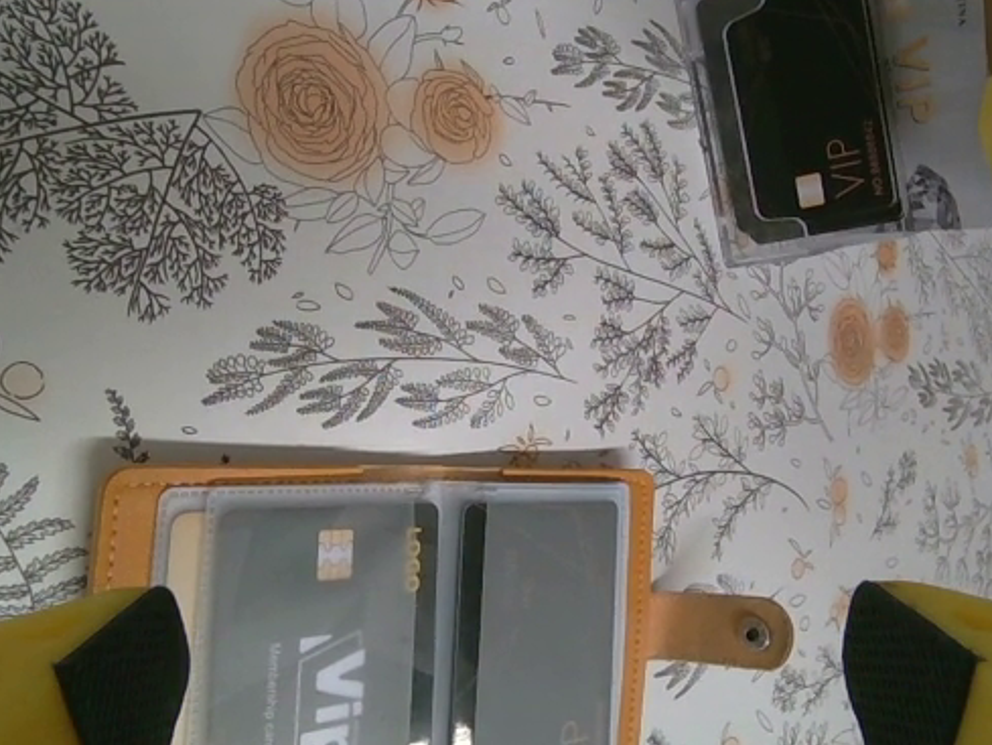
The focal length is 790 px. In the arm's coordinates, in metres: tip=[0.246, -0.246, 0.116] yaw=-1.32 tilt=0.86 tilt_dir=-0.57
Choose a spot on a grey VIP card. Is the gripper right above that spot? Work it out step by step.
Grey VIP card: pixel (317, 595)
Going straight down, the gripper lands at: (229, 532)
Gap right in the image ~ 0.020 m
Gap up in the image ~ -0.016 m
Image right, in the arm's axes = (cos(yaw), sin(yaw)) = (cos(-1.32), sin(-1.32)) = (0.248, -0.969)
Image up, in the arm's axes = (-sin(yaw), cos(yaw)) = (0.969, 0.248)
Move = gap right * image right + gap up * image up = 0.020 * (0.248, -0.969) + (-0.016) * (0.969, 0.248) = (-0.011, -0.023) m
Target = tip + move = (0.246, -0.246) + (-0.011, -0.023) = (0.235, -0.269) m
Distance to move = sqrt((-0.011)**2 + (-0.023)**2) = 0.025 m
Lined up (within 0.02 m)? 0.025 >= 0.02, so no
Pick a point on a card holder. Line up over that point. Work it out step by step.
Card holder: pixel (424, 640)
Going straight down, the gripper lands at: (229, 532)
Gap right in the image ~ 0.047 m
Gap up in the image ~ -0.031 m
Image right, in the arm's axes = (cos(yaw), sin(yaw)) = (cos(-1.32), sin(-1.32)) = (0.248, -0.969)
Image up, in the arm's axes = (-sin(yaw), cos(yaw)) = (0.969, 0.248)
Move = gap right * image right + gap up * image up = 0.047 * (0.248, -0.969) + (-0.031) * (0.969, 0.248) = (-0.018, -0.053) m
Target = tip + move = (0.246, -0.246) + (-0.018, -0.053) = (0.228, -0.299) m
Distance to move = sqrt((-0.018)**2 + (-0.053)**2) = 0.056 m
Lined up before the move (within 0.02 m)? 0.056 >= 0.02, so no
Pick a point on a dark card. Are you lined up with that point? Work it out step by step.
Dark card: pixel (538, 563)
Going straight down, the gripper lands at: (229, 532)
Gap right in the image ~ 0.083 m
Gap up in the image ~ -0.017 m
Image right, in the arm's axes = (cos(yaw), sin(yaw)) = (cos(-1.32), sin(-1.32)) = (0.248, -0.969)
Image up, in the arm's axes = (-sin(yaw), cos(yaw)) = (0.969, 0.248)
Move = gap right * image right + gap up * image up = 0.083 * (0.248, -0.969) + (-0.017) * (0.969, 0.248) = (0.004, -0.085) m
Target = tip + move = (0.246, -0.246) + (0.004, -0.085) = (0.250, -0.331) m
Distance to move = sqrt(0.004**2 + (-0.085)**2) = 0.085 m
Lined up (within 0.02 m)? 0.085 >= 0.02, so no
